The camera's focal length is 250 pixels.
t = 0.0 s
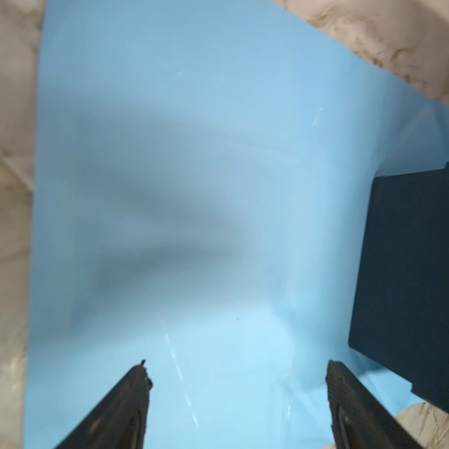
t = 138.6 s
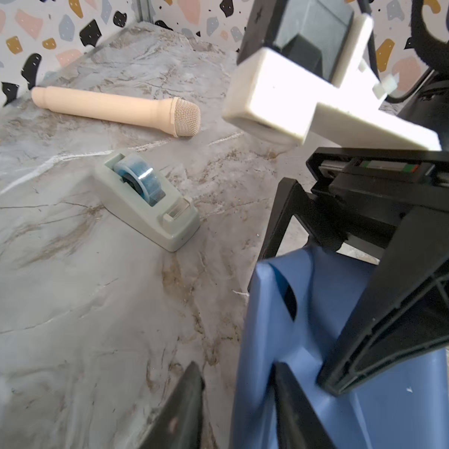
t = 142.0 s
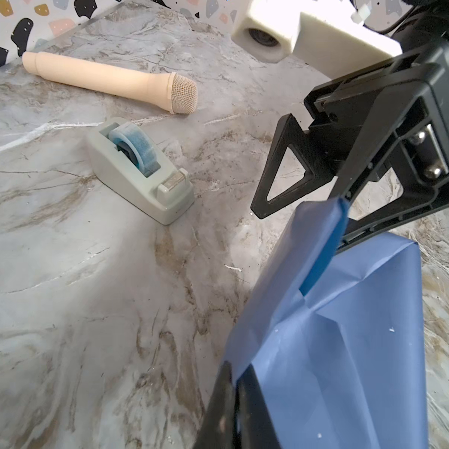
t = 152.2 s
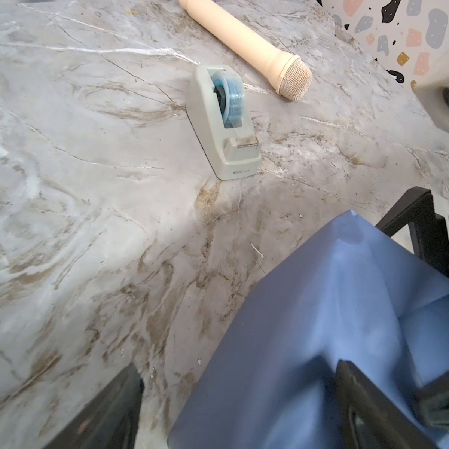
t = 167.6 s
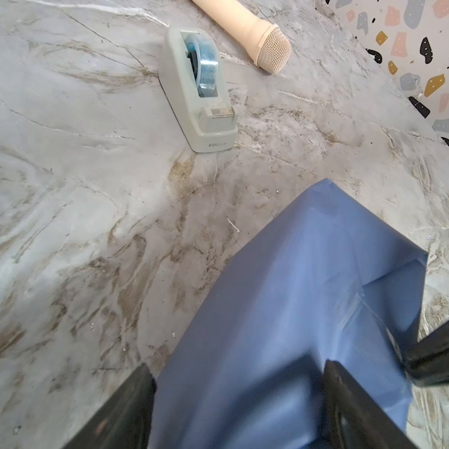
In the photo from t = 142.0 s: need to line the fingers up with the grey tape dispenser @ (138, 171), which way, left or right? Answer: Left.
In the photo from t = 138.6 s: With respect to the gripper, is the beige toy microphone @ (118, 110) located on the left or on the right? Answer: Left.
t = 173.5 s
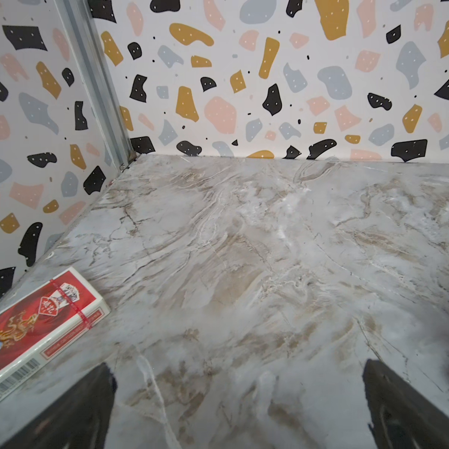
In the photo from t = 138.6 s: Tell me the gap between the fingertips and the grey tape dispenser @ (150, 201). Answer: 8.4 in.
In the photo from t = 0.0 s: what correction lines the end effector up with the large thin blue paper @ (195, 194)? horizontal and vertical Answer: Left 0.9 in, up 1.8 in.
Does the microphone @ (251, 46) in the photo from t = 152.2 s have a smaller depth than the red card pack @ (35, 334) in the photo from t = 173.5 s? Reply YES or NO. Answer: NO.
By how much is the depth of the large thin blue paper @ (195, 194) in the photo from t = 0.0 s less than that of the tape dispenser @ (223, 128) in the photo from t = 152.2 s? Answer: 5.2 in.
